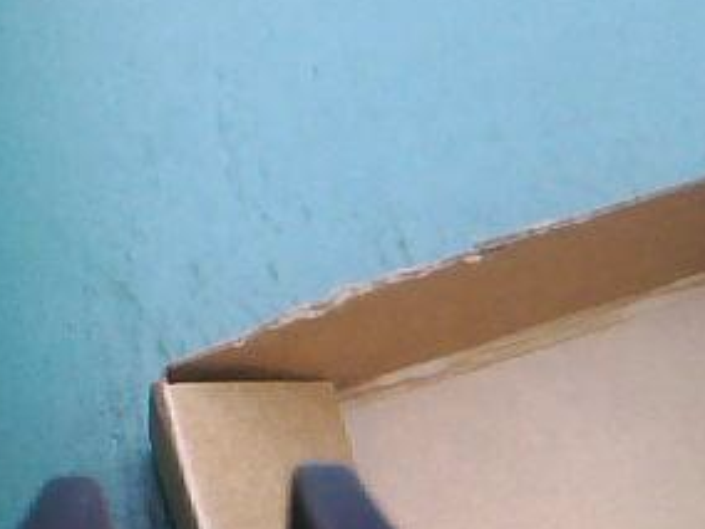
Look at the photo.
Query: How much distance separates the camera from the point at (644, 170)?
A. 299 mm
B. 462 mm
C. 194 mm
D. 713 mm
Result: B
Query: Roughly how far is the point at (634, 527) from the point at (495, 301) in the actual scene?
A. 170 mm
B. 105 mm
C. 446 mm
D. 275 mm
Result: B
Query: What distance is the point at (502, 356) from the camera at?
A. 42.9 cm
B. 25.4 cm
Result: A
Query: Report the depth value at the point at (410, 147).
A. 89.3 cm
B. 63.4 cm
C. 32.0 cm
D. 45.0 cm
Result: D
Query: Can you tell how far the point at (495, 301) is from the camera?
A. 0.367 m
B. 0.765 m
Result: A
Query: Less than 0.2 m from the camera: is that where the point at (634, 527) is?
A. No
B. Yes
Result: A
